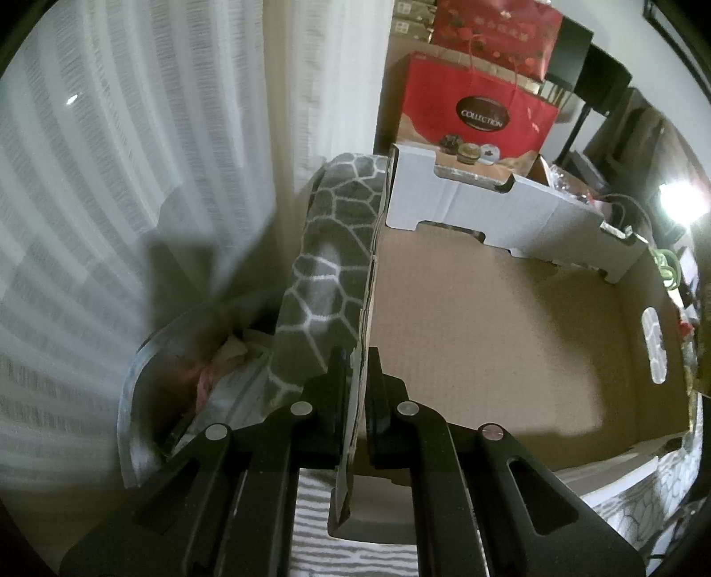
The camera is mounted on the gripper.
point (215, 382) vs point (187, 82) nearer camera:
point (187, 82)
point (306, 236)/point (473, 378) farther from lens:
point (306, 236)
estimated depth of point (365, 240) (inches):
7
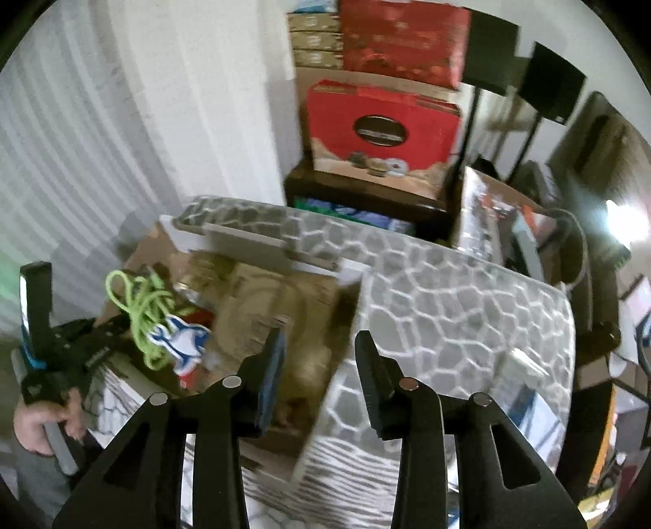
point (166, 247) vs point (344, 73) nearer camera:
point (166, 247)
point (301, 364)/point (228, 239) farther from lens:
point (228, 239)
estimated depth of point (176, 357) (inches):
8
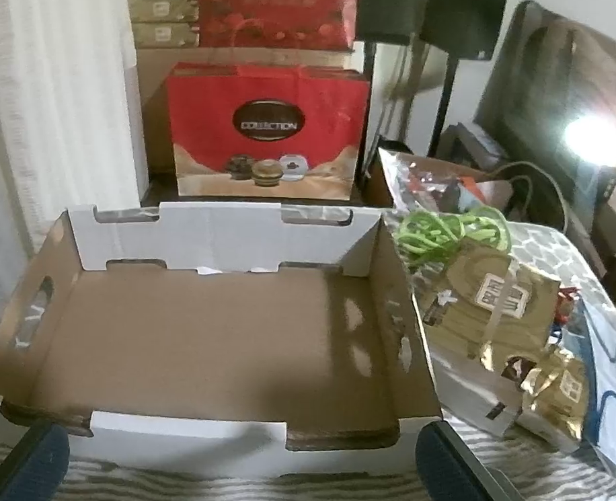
point (318, 9) vs point (315, 370) nearer camera:
point (315, 370)
point (481, 82)/point (591, 286) farther from lens:
point (481, 82)
estimated depth of point (430, 372) (inches):
8
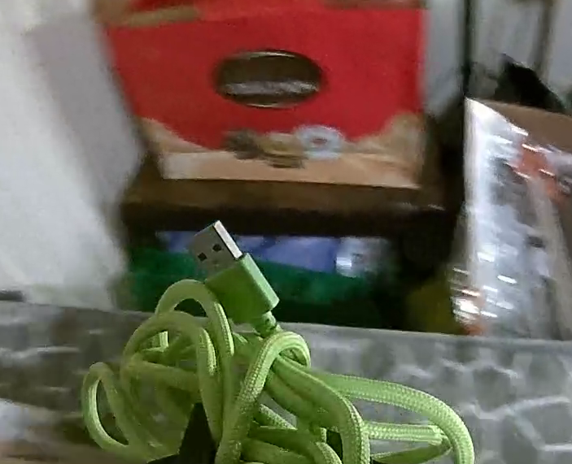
point (113, 175) vs point (67, 299) nearer camera:
point (67, 299)
point (486, 55)/point (304, 64) farther from lens:
point (486, 55)
estimated depth of point (397, 219) (inches):
24
